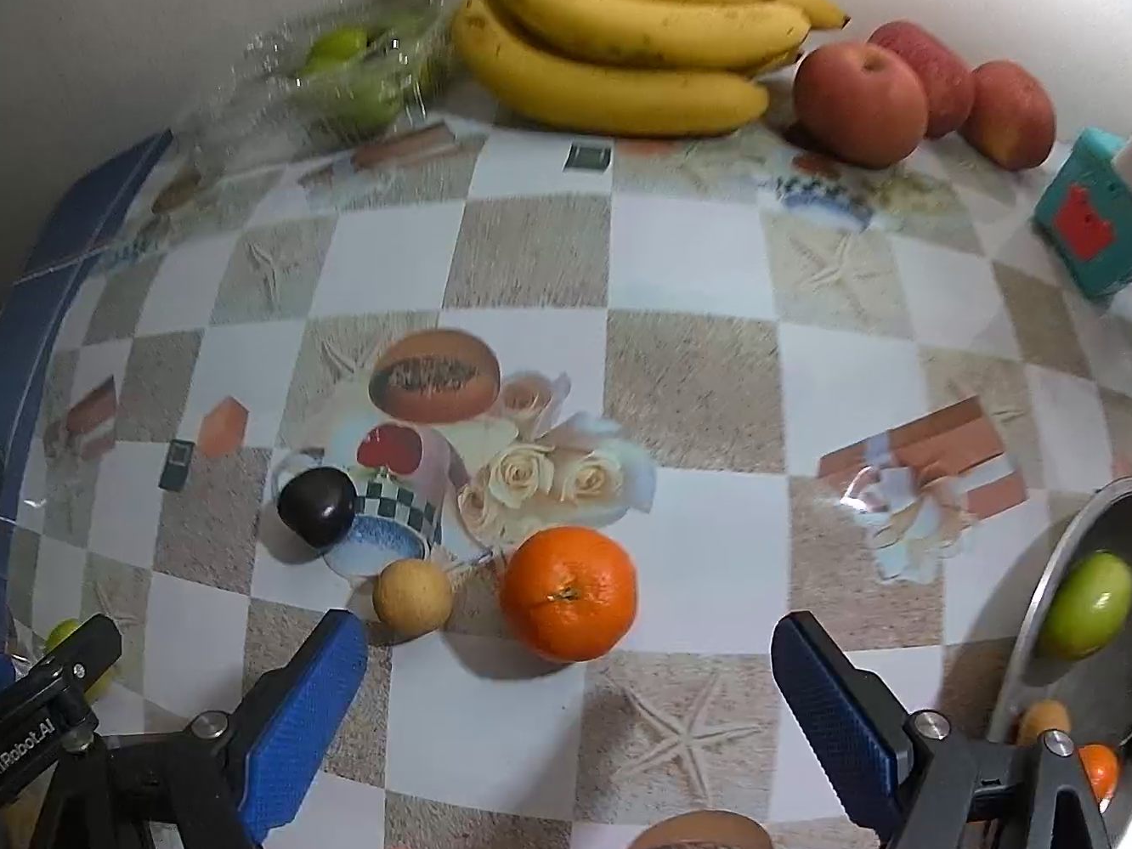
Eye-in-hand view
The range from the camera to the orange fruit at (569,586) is one hundred thirty-six millimetres.
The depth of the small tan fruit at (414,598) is one hundred fifty-one millimetres.
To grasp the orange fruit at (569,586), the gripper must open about thirty-eight millimetres.
